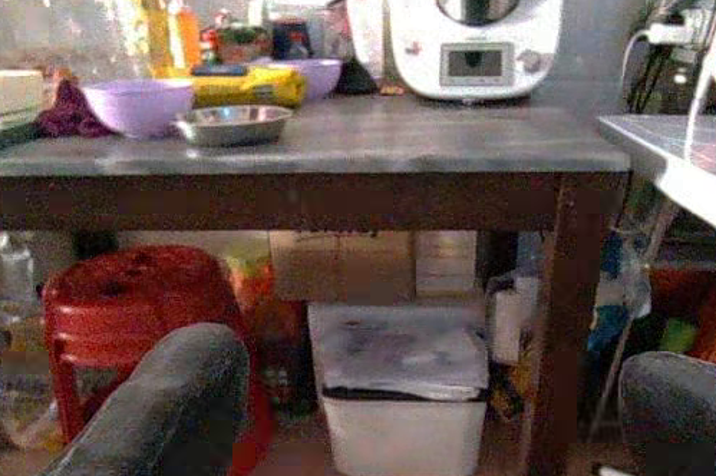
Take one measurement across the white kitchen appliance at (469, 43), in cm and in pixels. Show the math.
Actual span ≈ 27.4 cm
Edge pixels: (392, 43), (557, 43)
Span in the image = 557 − 392 = 165 px
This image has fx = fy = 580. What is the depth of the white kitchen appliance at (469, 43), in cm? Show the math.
Distance = focal length × actual span ÷ span in the image = 580 × 27.4 ÷ 165 = 96.3 cm
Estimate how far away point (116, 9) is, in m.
1.145
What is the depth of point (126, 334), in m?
0.912
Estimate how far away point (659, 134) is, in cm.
77.9
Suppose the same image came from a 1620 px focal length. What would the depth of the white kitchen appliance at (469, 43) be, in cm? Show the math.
Distance = focal length × actual span ÷ span in the image = 1620 × 27.4 ÷ 165 = 269.0 cm
